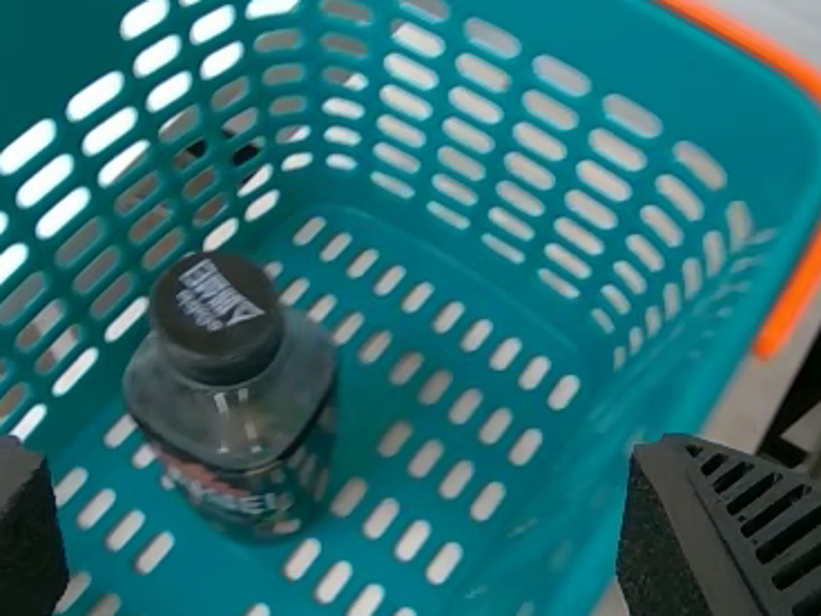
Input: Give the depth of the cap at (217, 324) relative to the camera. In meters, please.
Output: 0.261 m.
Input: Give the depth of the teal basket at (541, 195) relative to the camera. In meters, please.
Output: 0.407 m.
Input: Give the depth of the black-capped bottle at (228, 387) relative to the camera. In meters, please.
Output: 0.273 m.
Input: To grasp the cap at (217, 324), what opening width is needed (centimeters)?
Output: 3.7 cm.
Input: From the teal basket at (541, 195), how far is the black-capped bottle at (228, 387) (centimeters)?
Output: 20.1 cm.
